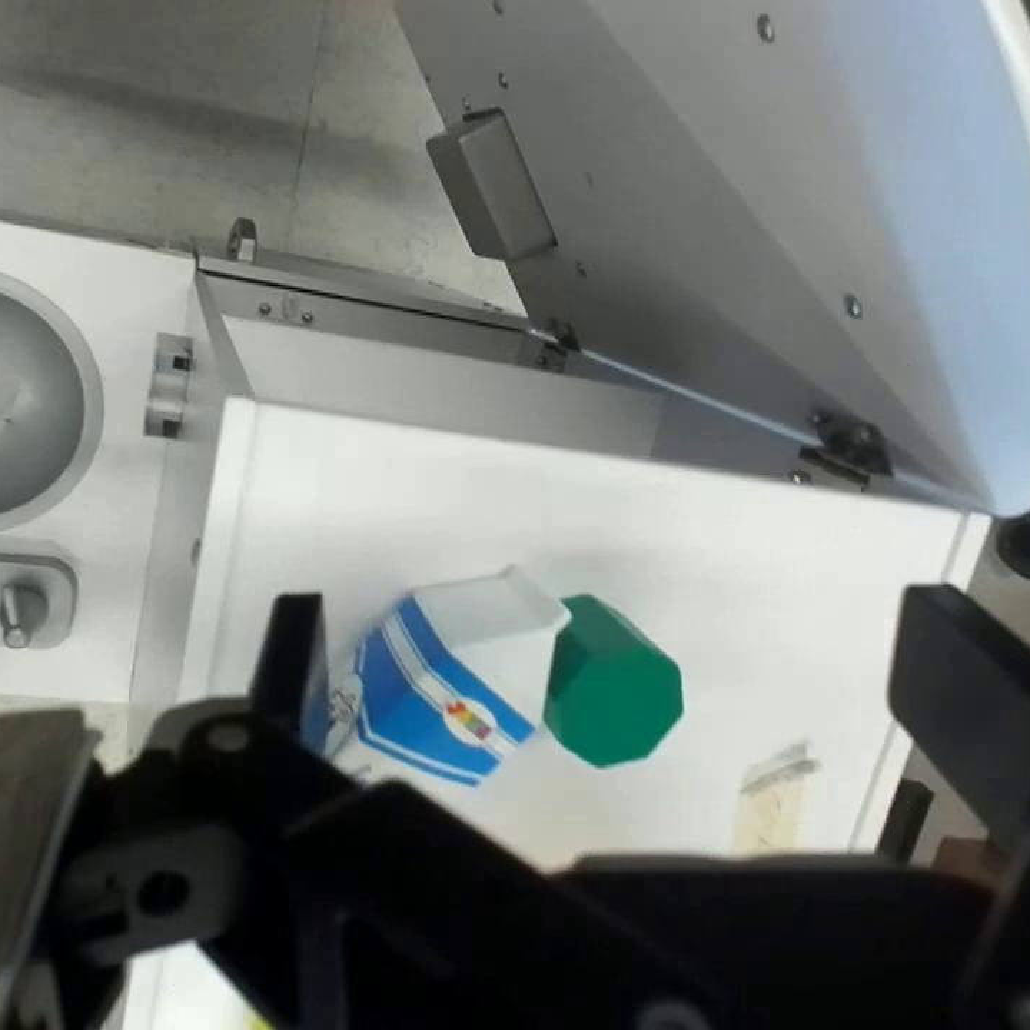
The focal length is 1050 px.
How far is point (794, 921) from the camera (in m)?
0.091
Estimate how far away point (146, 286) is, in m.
0.646
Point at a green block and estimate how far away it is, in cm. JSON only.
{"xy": [614, 710], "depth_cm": 30.5}
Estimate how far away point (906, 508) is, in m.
0.358
